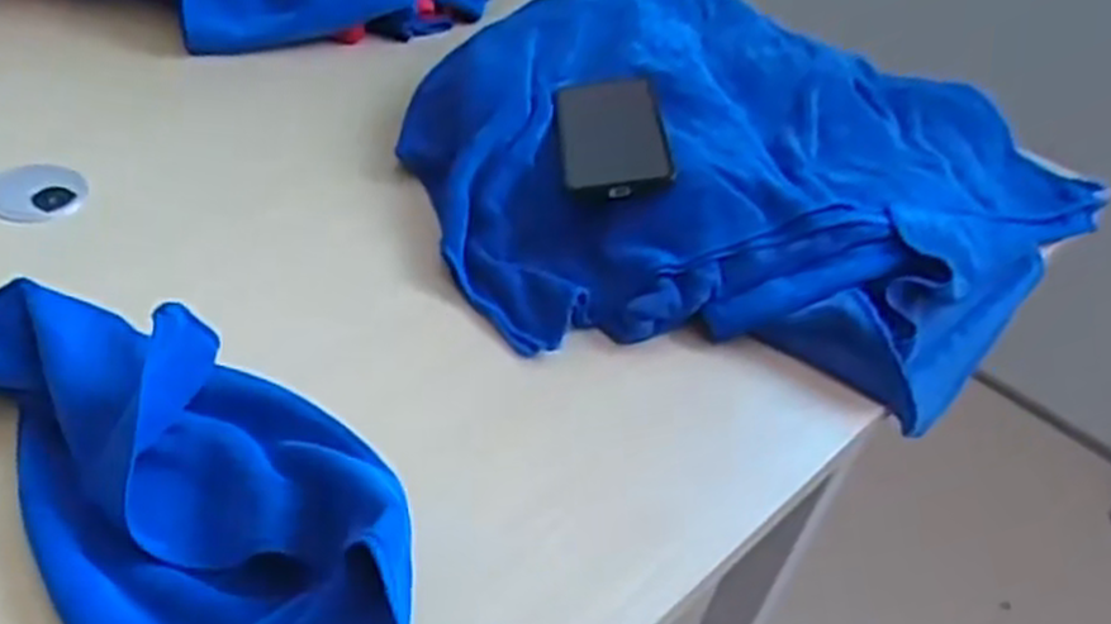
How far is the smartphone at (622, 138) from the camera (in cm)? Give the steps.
Edge pixels: (615, 78), (615, 199)
True span across the view ≈ 9.1 cm
Span in pixels = 199 - 78 = 121 px
Focal length ≈ 1000 px
Distance from the camera = focal length × true span / span in pixels = 1000 × 9.1 / 121 = 75.2 cm
